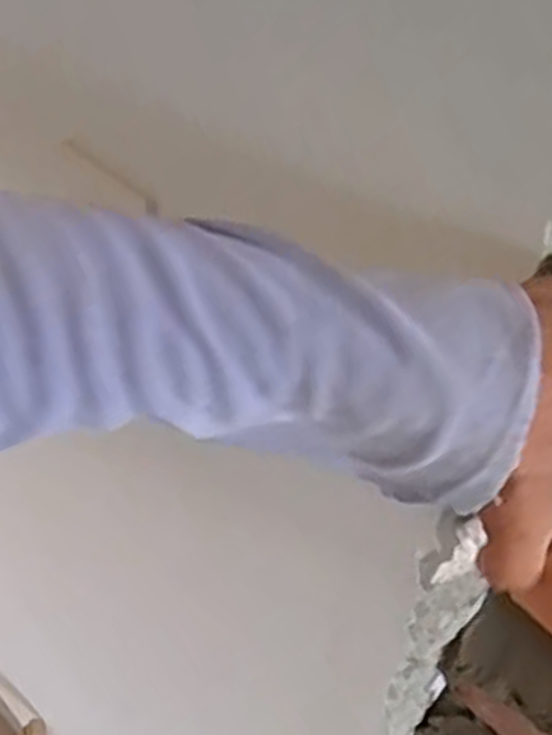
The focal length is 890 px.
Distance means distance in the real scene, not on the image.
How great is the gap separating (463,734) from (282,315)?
370 millimetres

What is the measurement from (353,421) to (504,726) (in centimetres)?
30.2

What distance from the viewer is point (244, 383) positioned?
0.921ft

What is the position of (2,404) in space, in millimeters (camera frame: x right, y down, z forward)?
(-85, 12, 271)

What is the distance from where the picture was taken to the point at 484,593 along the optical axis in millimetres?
483

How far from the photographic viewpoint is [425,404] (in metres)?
0.278

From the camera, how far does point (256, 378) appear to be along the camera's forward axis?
10.96 inches

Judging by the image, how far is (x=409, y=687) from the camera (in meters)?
0.515

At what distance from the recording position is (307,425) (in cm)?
30.3

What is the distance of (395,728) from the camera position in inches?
21.27

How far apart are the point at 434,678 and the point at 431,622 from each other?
69 millimetres

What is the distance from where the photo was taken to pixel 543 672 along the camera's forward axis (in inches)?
18.51

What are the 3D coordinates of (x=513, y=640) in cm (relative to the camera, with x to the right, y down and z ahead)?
(12.8, 14.8, 47.8)

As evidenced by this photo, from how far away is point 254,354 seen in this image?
272 mm

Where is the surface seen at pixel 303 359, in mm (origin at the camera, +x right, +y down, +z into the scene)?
(8, -2, 271)
